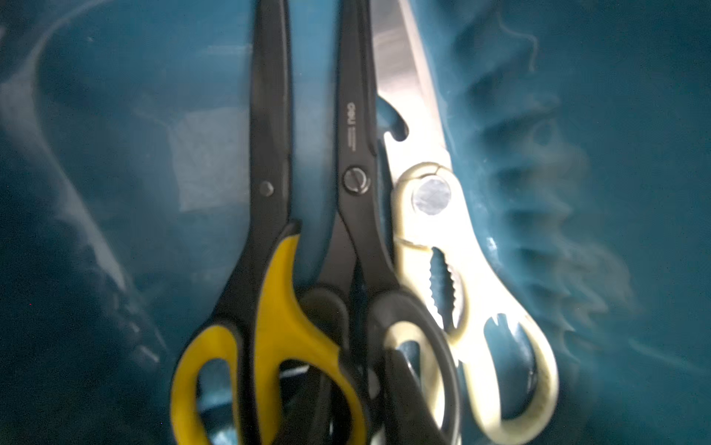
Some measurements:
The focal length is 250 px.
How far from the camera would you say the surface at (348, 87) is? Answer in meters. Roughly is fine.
0.08 meters.
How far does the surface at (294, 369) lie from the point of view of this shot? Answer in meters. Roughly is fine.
0.08 meters.
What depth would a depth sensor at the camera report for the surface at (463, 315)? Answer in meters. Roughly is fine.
0.10 meters.
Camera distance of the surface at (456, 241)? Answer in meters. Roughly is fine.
0.09 meters.
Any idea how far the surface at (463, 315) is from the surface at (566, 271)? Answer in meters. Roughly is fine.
0.04 meters.
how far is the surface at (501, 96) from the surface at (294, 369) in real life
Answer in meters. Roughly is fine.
0.11 meters.
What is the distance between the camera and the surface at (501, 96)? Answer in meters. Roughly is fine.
0.08 meters.
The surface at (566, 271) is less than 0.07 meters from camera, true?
No.
